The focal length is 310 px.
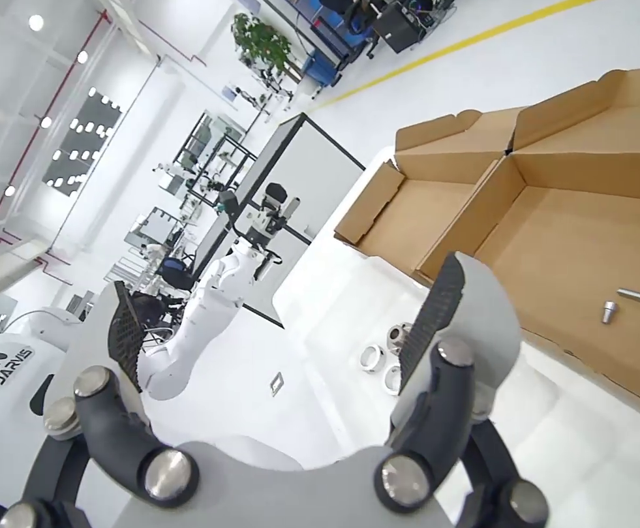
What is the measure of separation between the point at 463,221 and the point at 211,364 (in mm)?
3298

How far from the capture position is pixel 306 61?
5109 mm

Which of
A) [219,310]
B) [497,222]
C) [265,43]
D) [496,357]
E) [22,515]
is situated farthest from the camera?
[265,43]

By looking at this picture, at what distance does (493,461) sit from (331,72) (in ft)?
20.39

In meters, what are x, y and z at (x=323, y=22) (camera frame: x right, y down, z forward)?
(0.038, -3.575, 4.562)

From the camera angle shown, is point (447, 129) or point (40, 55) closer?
point (447, 129)

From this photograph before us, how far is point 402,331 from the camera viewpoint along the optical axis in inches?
19.46

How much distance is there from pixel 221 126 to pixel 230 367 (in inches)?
165.44

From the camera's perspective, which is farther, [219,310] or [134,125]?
[134,125]

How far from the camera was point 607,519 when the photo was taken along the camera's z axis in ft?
0.81

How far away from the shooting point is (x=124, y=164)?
16.950ft

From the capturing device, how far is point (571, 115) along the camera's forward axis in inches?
18.92

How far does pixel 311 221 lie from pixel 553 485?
3.526 ft

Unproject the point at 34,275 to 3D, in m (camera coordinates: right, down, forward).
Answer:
(-5.148, 0.222, 5.043)

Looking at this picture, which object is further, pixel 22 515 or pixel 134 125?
pixel 134 125

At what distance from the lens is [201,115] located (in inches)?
205.74

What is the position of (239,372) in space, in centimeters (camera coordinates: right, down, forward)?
(-72.3, 95.9, 264.8)

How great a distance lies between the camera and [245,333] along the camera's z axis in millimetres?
3019

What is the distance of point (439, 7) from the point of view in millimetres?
3379

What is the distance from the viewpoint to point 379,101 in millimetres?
3528

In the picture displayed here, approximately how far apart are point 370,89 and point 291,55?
7.026 ft

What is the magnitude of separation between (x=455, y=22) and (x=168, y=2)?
14.831 feet

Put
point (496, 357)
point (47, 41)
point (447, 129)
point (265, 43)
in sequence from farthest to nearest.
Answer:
point (265, 43) → point (47, 41) → point (447, 129) → point (496, 357)
